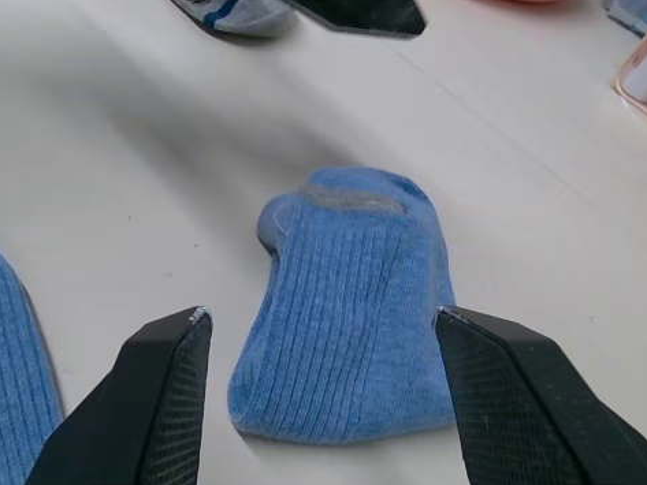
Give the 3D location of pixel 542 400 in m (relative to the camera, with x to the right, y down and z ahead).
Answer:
(0.027, 0.020, 0.068)

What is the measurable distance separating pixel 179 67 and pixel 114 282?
0.146m

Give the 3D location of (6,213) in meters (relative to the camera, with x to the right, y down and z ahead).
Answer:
(-0.117, -0.011, 0.187)

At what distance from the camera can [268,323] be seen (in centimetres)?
16.4

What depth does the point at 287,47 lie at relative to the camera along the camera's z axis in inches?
12.72

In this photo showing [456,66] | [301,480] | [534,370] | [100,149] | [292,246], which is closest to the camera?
[534,370]

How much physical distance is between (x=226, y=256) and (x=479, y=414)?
5.25 inches

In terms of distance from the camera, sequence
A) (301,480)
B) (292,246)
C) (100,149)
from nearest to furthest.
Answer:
(301,480), (292,246), (100,149)

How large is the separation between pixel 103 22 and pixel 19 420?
23.6cm

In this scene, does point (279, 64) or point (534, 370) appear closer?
point (534, 370)

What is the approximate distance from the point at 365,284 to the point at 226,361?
52 mm

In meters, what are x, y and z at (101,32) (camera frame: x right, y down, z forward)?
(-0.121, -0.115, 0.286)

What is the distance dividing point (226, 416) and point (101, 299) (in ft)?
0.192

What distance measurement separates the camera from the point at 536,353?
3.04 inches

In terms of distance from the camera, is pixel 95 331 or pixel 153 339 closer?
pixel 153 339

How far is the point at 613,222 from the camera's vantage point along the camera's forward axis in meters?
0.288

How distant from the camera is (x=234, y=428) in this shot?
0.155 m

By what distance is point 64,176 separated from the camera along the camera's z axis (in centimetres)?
20.7

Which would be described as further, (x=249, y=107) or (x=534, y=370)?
(x=249, y=107)

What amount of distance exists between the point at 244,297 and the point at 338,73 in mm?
177

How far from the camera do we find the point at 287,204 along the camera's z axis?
0.664 ft

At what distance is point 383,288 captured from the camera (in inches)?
7.07

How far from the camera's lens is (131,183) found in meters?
0.215
